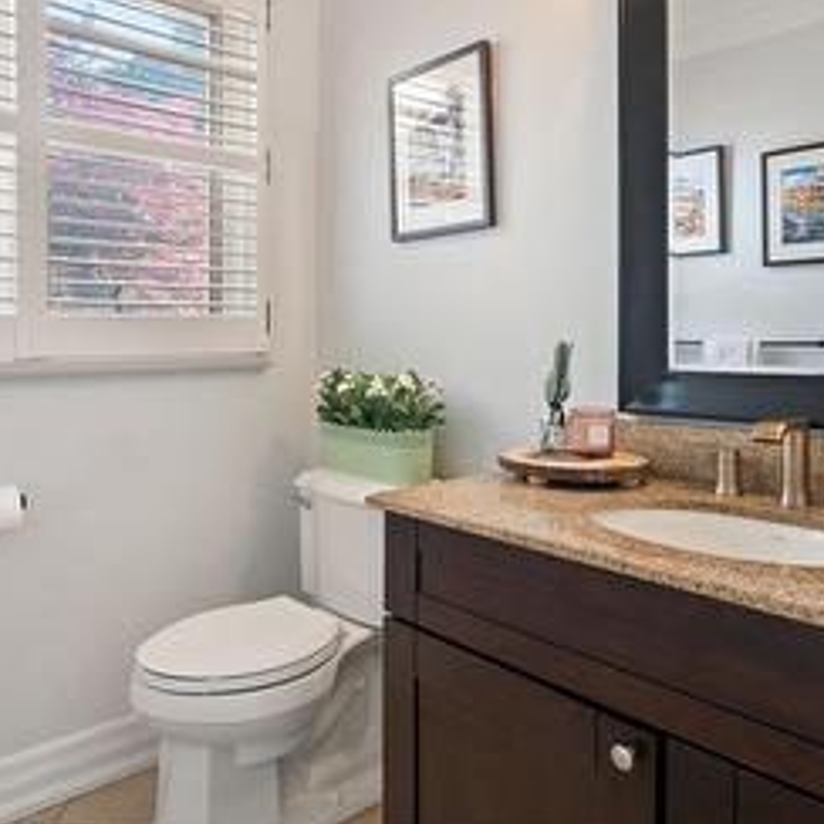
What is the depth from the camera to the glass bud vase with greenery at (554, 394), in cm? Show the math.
Opposite edges: (564, 340), (551, 450)
Actual size across the view ≈ 22.5 cm
Apparent size = √((564 - 551)² + (450 - 340)²) = 111 px
Focal length ≈ 770 px
Depth = focal length × actual size / apparent size = 770 × 22.5 / 111 = 156.1 cm
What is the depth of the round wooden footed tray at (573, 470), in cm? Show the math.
Opposite edges: (497, 461), (651, 466)
Actual size across the view ≈ 28.2 cm
Apparent size = √((651 - 497)² + (466 - 461)²) = 154 px
Depth = focal length × actual size / apparent size = 770 × 28.2 / 154 = 141.0 cm
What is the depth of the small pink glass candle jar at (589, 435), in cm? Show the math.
Opposite edges: (563, 431), (614, 431)
Actual size across the view ≈ 9.8 cm
Apparent size = 614 - 563 = 51 px
Depth = focal length × actual size / apparent size = 770 × 9.8 / 51 = 148.0 cm
